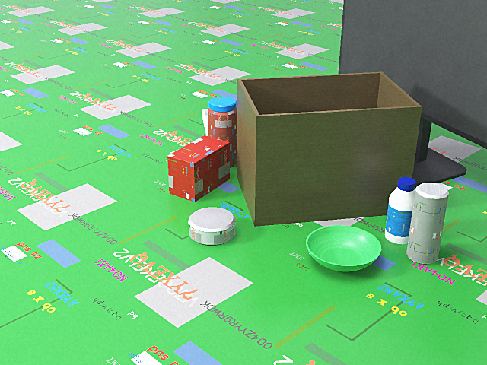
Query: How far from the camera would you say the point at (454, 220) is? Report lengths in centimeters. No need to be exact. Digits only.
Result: 127
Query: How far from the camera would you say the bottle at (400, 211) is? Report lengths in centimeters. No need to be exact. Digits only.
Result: 116
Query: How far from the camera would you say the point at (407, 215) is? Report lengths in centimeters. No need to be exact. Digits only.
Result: 116
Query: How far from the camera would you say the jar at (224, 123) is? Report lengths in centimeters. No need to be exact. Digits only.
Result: 140
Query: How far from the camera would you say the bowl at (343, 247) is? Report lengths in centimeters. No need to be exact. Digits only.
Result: 117
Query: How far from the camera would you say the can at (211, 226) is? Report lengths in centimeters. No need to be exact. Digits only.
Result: 117
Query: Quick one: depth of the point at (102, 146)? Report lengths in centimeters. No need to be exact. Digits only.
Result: 156
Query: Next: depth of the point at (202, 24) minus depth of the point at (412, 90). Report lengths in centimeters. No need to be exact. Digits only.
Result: 115
